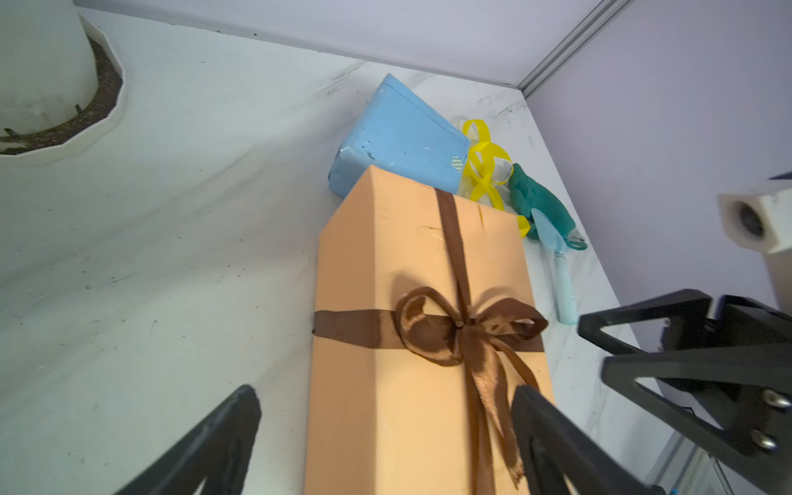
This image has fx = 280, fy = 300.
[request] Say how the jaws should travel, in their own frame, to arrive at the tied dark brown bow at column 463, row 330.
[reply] Right: 2.0 inches, down: 1.8 inches and forward: 3.2 inches
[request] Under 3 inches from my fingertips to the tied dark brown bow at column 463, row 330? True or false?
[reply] False
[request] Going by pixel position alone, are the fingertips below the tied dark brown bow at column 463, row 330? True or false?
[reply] True
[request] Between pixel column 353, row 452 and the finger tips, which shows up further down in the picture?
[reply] Pixel column 353, row 452
